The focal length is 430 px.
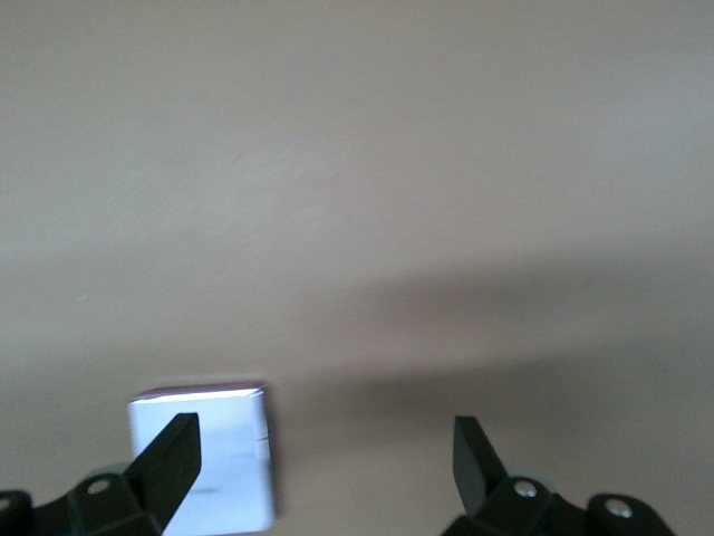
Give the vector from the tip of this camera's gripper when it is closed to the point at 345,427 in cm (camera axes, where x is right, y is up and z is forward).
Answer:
(0.2, -3.4, 9.4)

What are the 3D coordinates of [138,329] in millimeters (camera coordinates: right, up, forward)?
(-134, -37, 261)

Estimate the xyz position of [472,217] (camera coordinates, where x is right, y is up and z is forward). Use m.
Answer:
(0.064, 0.030, 0.246)

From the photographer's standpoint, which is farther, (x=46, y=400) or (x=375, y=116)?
(x=46, y=400)

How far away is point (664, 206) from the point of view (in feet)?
0.785

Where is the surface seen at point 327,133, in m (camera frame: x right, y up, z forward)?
(-0.019, 0.078, 0.248)

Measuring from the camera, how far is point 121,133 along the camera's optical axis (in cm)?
25.4

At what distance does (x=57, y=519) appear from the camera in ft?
0.329

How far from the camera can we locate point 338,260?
0.252 meters

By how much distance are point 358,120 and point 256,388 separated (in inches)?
6.54

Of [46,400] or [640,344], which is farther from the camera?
[46,400]

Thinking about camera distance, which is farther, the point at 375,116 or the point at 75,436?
the point at 75,436

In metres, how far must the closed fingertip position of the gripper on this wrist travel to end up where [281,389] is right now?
0.102

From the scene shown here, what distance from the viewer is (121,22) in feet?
0.821

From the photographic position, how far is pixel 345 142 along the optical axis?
0.247 meters

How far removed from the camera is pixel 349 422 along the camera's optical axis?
258 mm

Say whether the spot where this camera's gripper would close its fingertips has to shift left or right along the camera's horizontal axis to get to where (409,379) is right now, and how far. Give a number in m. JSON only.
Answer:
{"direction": "right", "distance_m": 0.040}

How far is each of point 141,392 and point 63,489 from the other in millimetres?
83

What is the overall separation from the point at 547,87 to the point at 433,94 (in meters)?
0.063

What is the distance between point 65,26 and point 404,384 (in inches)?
11.44

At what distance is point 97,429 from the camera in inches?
10.49

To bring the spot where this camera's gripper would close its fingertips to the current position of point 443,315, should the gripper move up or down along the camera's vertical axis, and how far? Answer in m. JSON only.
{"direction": "up", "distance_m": 0.033}

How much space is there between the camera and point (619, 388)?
247 millimetres

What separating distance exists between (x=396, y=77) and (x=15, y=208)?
0.795 feet

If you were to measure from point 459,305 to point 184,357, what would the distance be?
0.167 meters
